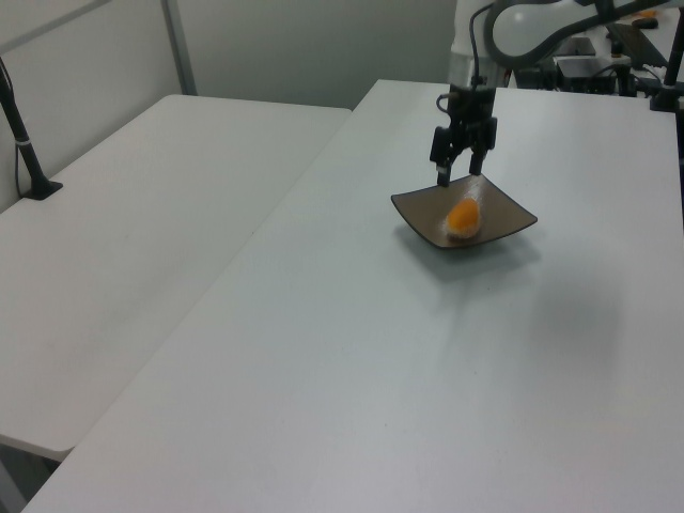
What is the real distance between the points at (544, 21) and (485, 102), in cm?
19.7
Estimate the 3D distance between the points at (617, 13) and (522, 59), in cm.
12.9
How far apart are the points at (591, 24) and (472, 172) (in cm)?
36.9
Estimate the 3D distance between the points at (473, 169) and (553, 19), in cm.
34.9
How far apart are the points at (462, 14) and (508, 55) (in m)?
0.141
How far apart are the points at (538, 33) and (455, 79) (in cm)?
18.7
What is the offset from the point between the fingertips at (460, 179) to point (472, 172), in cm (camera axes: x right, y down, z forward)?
2.8, -1.5, 2.9
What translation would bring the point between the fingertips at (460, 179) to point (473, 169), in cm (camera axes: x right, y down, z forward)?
3.0, -2.0, 2.5
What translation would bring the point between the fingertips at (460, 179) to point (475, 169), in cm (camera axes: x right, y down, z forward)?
3.1, -2.0, 2.4
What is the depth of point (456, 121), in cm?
107.1
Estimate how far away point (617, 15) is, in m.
0.840
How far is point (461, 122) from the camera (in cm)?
107.0
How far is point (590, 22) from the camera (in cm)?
85.3
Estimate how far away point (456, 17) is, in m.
1.015
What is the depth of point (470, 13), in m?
0.988
